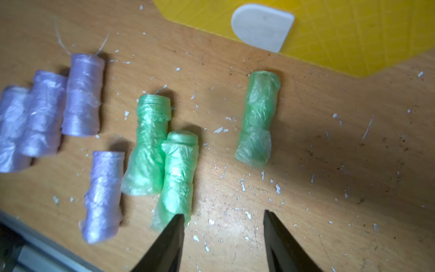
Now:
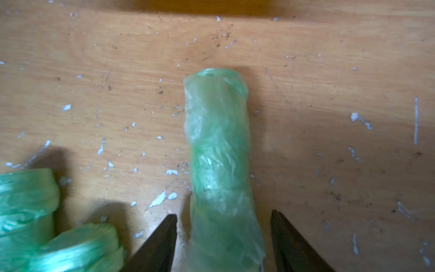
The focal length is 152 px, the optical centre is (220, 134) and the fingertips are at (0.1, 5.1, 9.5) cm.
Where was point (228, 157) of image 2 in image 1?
[264, 114]
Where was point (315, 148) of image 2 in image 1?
[307, 126]
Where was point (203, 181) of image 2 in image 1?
[250, 121]
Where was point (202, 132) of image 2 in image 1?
[256, 99]
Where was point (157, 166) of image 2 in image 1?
[221, 113]
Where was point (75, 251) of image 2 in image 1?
[187, 136]
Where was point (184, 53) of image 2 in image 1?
[248, 54]
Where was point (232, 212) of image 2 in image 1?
[260, 137]
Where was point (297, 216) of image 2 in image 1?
[287, 157]
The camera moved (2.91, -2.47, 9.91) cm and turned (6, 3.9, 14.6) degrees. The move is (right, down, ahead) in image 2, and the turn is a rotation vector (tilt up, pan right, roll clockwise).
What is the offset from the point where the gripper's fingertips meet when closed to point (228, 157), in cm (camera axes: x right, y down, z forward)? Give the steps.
Same point in image 1: (264, 114)
Lens distortion: small, but non-square pixels can throw off triangulation
Depth ~ 7.7 cm
Right of the camera = (x - centre x) * depth / focal length = (228 - 220) * 7.7 / 152 = 0.4 cm
Down from the camera = (y - centre y) * depth / focal length = (157 - 134) * 7.7 / 152 = 1.2 cm
Offset = (right, down, depth) - fingertips = (0.4, 1.2, 7.7) - (0.1, 5.1, 9.5) = (0.3, -3.9, -1.8) cm
Would closing now pinch that exact spot? no
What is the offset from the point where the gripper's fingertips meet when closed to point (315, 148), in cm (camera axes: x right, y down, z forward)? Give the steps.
Same point in image 1: (307, 126)
Lens distortion: small, but non-square pixels can throw off triangulation
Depth ~ 10.8 cm
Right of the camera = (x - centre x) * depth / focal length = (315 - 220) * 10.8 / 152 = 6.8 cm
Down from the camera = (y - centre y) * depth / focal length = (148 - 134) * 10.8 / 152 = 1.0 cm
Offset = (right, down, depth) - fingertips = (6.8, 1.0, 10.8) - (0.1, 5.1, 9.5) = (6.7, -4.1, 1.3) cm
Would closing now pinch that exact spot? no
